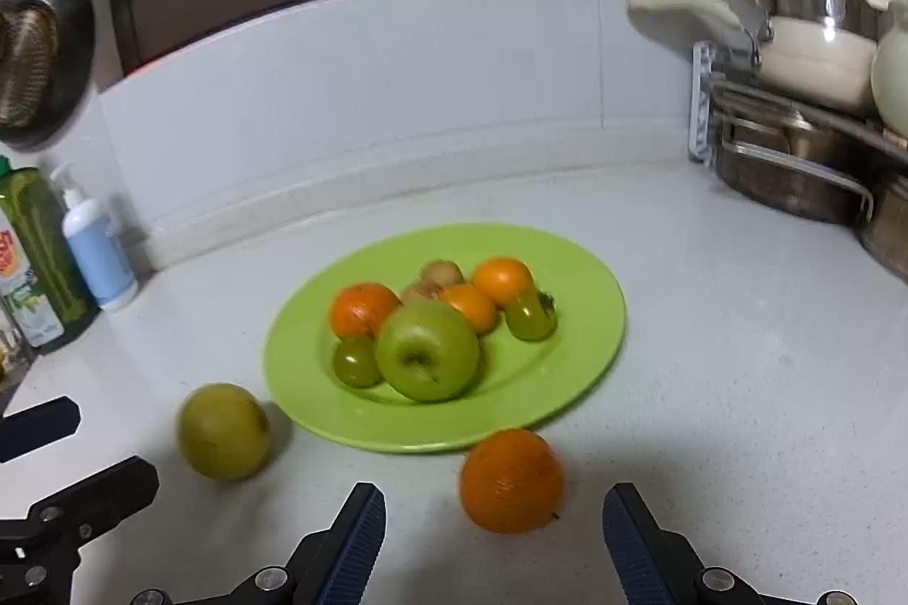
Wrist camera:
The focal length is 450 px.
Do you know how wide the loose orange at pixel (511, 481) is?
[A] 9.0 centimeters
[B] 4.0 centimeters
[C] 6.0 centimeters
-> [B]
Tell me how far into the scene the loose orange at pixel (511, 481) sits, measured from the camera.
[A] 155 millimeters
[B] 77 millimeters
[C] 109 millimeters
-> [A]
